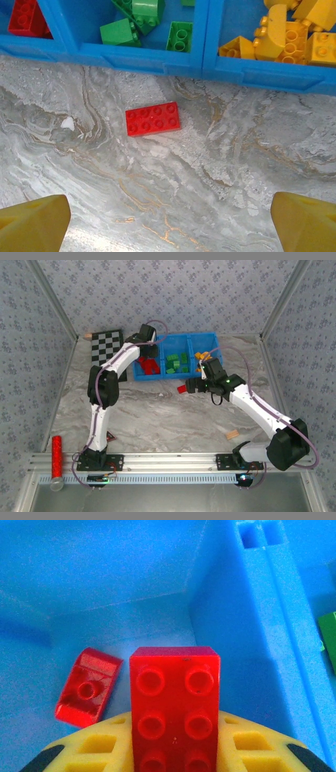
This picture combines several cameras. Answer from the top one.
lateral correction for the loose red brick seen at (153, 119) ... Left by 2 cm
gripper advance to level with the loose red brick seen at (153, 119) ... 15 cm
